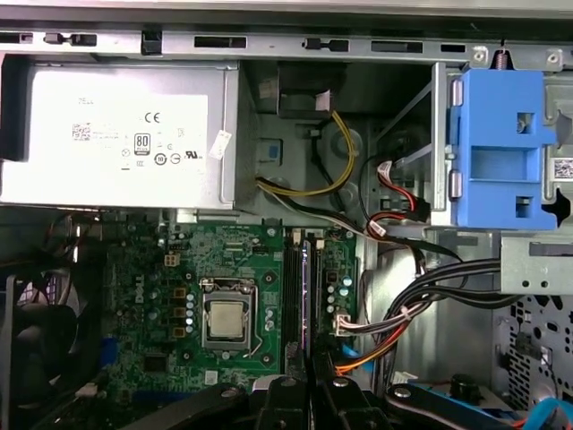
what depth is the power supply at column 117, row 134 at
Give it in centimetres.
about 19.3cm

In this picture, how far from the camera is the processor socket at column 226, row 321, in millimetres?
about 325mm

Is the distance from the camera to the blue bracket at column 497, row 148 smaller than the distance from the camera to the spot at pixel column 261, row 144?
yes

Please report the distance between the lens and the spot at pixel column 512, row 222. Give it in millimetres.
about 177mm

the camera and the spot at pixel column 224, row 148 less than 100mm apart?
no

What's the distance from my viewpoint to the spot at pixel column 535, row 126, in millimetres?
about 178mm

